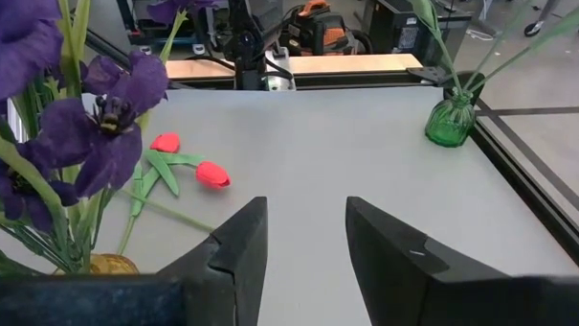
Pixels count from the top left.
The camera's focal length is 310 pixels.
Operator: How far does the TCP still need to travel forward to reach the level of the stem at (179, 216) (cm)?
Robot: 23.8
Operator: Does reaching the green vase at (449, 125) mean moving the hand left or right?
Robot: right
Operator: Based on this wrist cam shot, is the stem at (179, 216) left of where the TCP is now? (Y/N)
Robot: Y
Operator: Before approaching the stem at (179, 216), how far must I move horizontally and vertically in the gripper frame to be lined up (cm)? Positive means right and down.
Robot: (-13.7, 15.1)
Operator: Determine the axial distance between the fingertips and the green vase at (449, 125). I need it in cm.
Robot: 36.5
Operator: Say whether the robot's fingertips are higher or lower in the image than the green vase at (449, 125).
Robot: lower
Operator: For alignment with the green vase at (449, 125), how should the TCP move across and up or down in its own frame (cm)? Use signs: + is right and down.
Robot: (25.0, 6.7)
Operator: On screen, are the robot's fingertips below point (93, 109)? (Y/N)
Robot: Y
